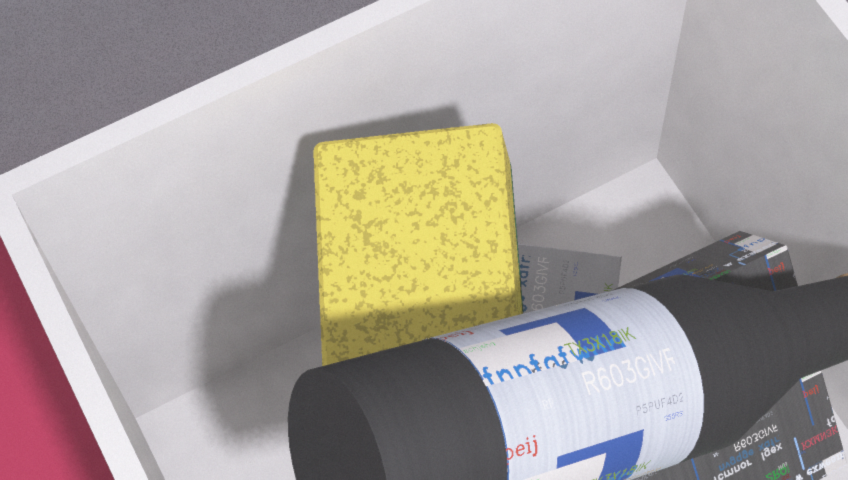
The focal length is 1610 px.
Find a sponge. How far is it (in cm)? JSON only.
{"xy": [414, 237], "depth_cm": 56.0}
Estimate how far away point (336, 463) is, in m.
0.468
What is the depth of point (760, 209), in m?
0.704
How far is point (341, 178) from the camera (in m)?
0.571
